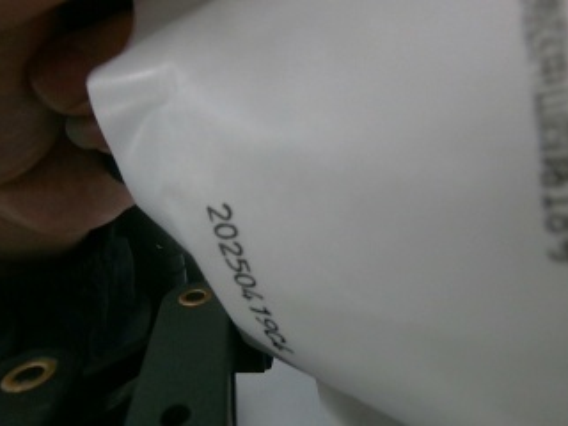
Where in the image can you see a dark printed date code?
(247, 281)

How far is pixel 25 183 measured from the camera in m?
0.124

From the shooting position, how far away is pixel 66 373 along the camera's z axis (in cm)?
7.3

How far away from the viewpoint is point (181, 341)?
0.077 metres

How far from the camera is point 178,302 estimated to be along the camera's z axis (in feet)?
0.292
